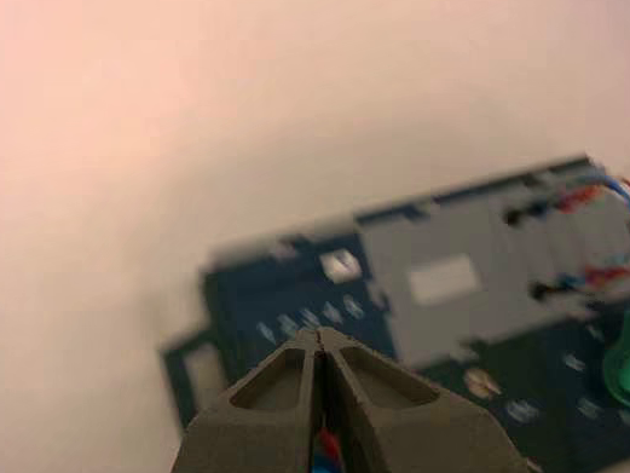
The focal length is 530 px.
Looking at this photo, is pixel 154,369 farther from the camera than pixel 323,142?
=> No
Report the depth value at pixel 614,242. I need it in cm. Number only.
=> 40.7
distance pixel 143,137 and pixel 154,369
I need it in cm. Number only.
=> 18.5
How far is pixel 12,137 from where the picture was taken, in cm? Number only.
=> 39.7
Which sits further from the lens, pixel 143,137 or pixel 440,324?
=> pixel 143,137
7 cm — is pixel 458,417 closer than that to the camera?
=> No
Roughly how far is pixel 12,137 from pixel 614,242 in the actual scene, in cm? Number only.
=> 46.9
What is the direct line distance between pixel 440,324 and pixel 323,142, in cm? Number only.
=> 18.7
